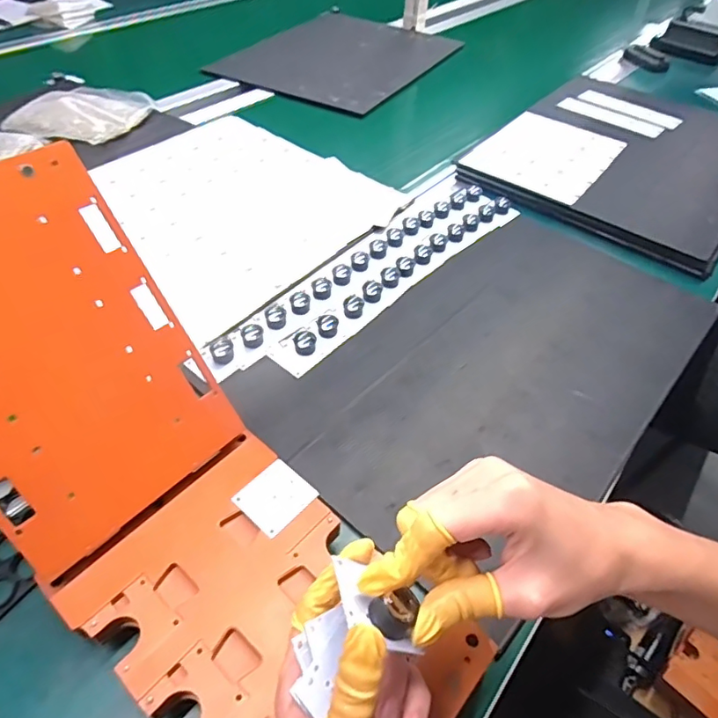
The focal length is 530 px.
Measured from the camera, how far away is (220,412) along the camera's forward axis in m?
0.402

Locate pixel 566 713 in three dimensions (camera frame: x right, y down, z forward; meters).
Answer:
(0.264, 0.451, 0.672)

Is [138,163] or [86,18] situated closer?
[138,163]

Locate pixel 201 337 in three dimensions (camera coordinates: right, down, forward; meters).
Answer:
(-0.157, -0.022, 0.529)

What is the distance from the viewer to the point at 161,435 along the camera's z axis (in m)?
0.375

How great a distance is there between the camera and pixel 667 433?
836mm

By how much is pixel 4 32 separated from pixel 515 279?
1188 mm

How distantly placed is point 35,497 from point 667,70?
1.343 metres

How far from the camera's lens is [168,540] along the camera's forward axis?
0.364m

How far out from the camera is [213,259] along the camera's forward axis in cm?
61.0

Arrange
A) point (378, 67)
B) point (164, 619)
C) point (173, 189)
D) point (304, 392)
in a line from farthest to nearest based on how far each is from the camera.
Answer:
point (378, 67) → point (173, 189) → point (304, 392) → point (164, 619)

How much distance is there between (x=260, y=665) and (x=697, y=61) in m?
1.504

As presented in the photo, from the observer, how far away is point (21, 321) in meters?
0.328

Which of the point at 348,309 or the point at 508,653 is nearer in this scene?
the point at 508,653

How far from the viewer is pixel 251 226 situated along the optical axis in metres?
0.661

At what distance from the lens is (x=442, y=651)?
32.4cm

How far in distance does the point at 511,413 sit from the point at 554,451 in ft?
0.162

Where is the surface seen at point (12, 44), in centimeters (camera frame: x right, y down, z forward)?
(-72.6, -66.0, 110.8)

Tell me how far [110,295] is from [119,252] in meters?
0.030

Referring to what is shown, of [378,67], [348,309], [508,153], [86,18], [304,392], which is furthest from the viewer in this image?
[86,18]

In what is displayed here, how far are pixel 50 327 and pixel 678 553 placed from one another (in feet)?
1.292

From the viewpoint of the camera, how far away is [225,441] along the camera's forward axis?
1.318 ft

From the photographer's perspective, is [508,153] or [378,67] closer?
[508,153]
